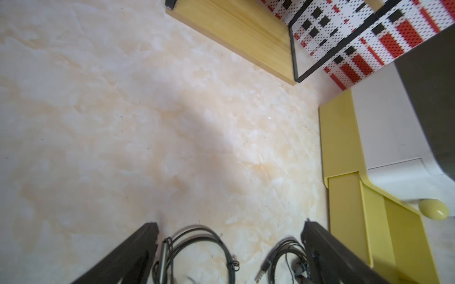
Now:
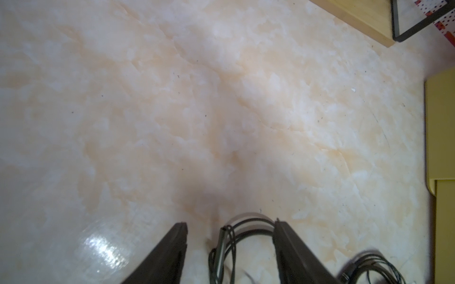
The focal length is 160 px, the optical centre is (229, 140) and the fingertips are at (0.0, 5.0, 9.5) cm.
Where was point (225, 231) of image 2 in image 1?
[165, 243]
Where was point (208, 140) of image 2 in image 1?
[151, 169]
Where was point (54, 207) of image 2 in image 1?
out of view
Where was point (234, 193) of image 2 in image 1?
[176, 210]
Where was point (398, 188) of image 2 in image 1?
[304, 187]
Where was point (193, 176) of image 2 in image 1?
[136, 202]
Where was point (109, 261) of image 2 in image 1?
out of view
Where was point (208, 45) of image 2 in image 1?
[149, 89]
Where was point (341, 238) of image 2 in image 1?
[265, 232]
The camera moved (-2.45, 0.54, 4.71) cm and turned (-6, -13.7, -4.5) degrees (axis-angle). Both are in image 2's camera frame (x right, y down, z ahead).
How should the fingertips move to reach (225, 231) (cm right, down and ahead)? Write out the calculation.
In image 1: (165, 243)
Lens distortion: small
Corrected for the turn = (165, 243) rotated by (6, 13.7, 4.5) degrees = (202, 212)
Parallax in x = 202 - 225 = -23 px
Pixels from centre = 202 - 229 = -27 px
Depth = (focal length · move right - pixels from centre · move ahead) / parallax = (160 · (-2.45) - (-27) · 4.71) / (-23) = (-392 - (-127.17)) / (-23) = -264.83 / (-23) = 11.5 cm
Right of the camera ≈ -0.3 cm
Down from the camera ≈ 6.2 cm
Offset = (right, down, depth) - fingertips = (-0.3, 6.2, 11.5) - (0.0, 5.0, 9.5) = (-0.3, 1.2, 2.0) cm
Would the fingertips close on that exact spot? no
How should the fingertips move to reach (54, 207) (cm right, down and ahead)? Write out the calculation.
In image 1: out of view, so can't triangulate
Depth by eye ≈ 11.1 cm
Right of the camera ≈ -12.3 cm
Down from the camera ≈ 4.4 cm
Offset = (right, down, depth) - fingertips = (-12.3, 4.4, 11.1) - (0.0, 5.0, 9.5) = (-12.3, -0.6, 1.6) cm
Would the fingertips close on that exact spot? no
